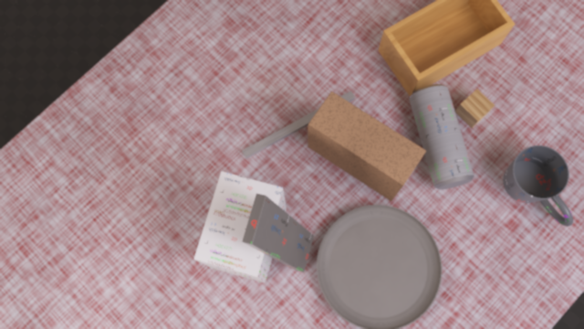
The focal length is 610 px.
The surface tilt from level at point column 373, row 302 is 0°.
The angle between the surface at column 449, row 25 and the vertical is 90°.
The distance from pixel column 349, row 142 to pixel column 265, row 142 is 15 centimetres.
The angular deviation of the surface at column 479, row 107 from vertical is 90°.
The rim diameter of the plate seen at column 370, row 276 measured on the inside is 16 centimetres.
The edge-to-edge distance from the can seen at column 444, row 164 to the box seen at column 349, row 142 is 2 centimetres.
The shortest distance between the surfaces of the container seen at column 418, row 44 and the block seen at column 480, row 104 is 4 centimetres.
